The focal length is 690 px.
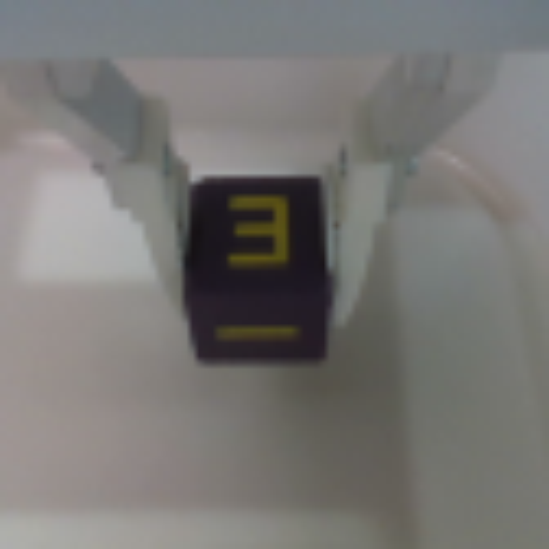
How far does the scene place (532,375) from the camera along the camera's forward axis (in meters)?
0.196

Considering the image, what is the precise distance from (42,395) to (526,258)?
0.154 metres

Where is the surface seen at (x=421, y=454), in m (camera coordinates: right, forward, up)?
(0.038, 0.185, -0.048)

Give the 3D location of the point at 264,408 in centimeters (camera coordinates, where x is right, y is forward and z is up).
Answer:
(-0.5, 19.5, -3.8)

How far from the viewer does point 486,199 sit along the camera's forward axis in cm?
23.3

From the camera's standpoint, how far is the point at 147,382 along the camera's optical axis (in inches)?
7.93

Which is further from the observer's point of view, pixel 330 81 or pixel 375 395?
pixel 330 81

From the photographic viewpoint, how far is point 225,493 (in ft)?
0.597

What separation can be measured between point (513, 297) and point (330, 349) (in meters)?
0.059

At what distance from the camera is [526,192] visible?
230mm

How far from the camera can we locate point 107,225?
0.780 ft

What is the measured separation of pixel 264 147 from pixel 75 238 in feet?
0.245

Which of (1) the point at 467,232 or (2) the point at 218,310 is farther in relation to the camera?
(1) the point at 467,232

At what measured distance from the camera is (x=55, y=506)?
0.601 feet

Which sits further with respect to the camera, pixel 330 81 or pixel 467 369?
pixel 330 81

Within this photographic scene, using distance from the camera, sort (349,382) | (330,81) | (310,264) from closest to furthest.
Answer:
1. (310,264)
2. (349,382)
3. (330,81)

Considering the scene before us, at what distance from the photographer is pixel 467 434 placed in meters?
0.188

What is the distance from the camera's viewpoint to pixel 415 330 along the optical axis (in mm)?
207

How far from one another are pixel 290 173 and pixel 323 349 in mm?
80

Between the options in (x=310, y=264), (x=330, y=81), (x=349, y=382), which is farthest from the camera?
(x=330, y=81)

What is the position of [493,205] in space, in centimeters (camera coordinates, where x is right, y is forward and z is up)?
(7.1, 23.2, 2.3)

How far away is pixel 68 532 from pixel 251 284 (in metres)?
0.080

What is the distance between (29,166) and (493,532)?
201 mm
